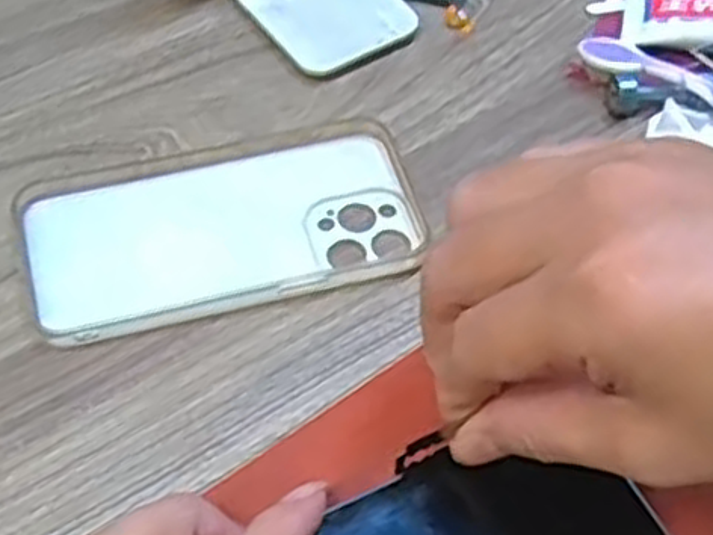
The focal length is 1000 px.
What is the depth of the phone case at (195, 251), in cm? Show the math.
Edges: (24, 272), (409, 187)
True size ≈ 16.4 cm
Size in pixels = √((409 - 24)² + (272 - 187)²) = 394 px
Distance = focal length × true size / size in pixels = 1000 × 16.4 / 394 = 41.6 cm
